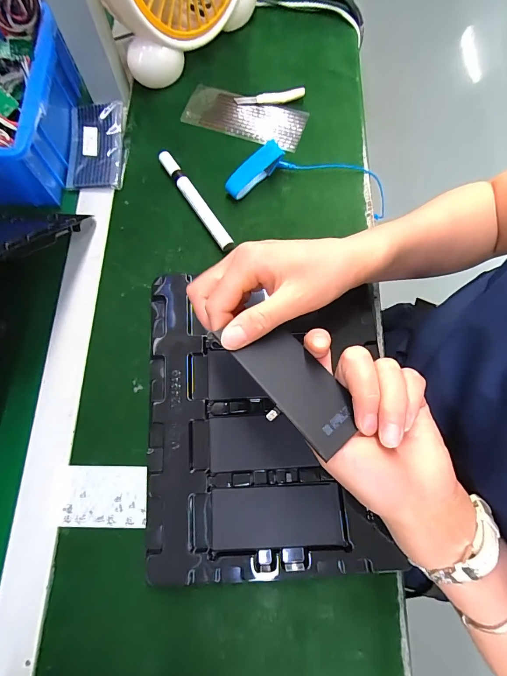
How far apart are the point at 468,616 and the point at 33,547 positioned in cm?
34.5

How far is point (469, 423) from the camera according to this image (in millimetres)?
235

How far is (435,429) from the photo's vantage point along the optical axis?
22.7cm

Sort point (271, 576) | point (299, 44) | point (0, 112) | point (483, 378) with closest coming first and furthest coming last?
point (483, 378) < point (271, 576) < point (0, 112) < point (299, 44)

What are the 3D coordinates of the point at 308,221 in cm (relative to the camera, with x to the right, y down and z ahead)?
(6.4, -13.6, 39.6)

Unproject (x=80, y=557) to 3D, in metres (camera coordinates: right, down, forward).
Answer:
(-0.149, 0.189, 0.292)

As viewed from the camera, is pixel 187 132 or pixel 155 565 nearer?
pixel 155 565

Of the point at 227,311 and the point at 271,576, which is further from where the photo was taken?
the point at 271,576

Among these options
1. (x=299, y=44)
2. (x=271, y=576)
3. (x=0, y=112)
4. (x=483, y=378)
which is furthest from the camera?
(x=299, y=44)

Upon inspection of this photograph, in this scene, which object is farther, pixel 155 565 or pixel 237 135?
pixel 237 135

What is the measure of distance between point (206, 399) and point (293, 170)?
28.0 cm

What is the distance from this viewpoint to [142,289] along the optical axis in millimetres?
360

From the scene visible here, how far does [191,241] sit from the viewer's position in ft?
1.243

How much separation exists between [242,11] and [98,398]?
0.527 m

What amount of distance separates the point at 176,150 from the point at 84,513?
39.8cm

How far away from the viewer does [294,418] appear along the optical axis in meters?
0.210

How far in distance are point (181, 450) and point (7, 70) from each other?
420mm

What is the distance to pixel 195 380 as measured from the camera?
0.321 m

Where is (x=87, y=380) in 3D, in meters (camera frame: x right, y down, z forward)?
(-0.163, 0.041, 0.332)

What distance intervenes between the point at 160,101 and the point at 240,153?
0.136 metres

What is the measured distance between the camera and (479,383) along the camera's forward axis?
22.9 cm

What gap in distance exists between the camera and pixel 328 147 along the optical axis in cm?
41.4

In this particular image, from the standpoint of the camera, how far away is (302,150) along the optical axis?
412mm
